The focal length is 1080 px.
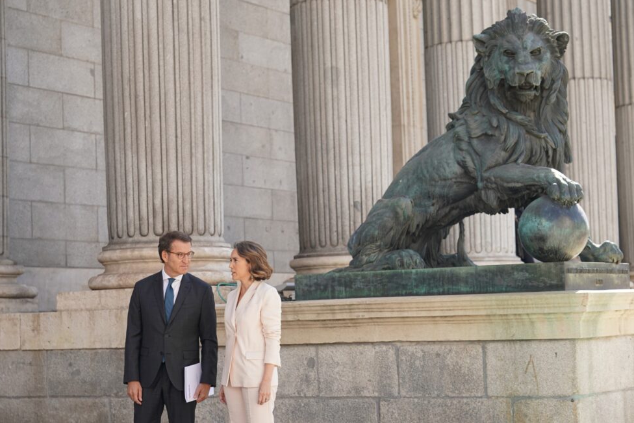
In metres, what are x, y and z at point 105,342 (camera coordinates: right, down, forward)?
(-2.28, 1.41, 11.66)

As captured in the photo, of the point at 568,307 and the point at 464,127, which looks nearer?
the point at 568,307

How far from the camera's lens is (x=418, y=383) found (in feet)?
30.4

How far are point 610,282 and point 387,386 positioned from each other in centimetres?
227

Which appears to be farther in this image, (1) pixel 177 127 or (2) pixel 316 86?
(2) pixel 316 86

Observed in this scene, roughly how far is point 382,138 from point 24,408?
625 cm

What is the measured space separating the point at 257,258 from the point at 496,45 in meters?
3.74

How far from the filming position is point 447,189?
1037 cm

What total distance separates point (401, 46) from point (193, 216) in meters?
12.8

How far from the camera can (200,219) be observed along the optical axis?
12266 millimetres

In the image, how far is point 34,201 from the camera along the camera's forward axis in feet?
56.2

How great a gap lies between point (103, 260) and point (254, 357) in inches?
206

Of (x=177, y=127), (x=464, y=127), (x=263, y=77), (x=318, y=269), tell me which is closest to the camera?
(x=464, y=127)

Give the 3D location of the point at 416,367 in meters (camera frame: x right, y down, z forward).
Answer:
(0.85, 1.34, 9.26)

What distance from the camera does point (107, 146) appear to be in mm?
12556

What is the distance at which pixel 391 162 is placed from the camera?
15.7 metres

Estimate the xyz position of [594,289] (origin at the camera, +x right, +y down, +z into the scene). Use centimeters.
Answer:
(242, 68, 944)

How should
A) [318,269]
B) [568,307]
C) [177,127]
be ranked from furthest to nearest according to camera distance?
1. [318,269]
2. [177,127]
3. [568,307]

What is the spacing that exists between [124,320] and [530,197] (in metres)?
4.52

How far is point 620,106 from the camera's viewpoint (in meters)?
23.2

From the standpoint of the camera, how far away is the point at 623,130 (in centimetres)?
2320

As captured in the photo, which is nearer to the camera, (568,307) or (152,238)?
(568,307)

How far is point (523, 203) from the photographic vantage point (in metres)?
10.1
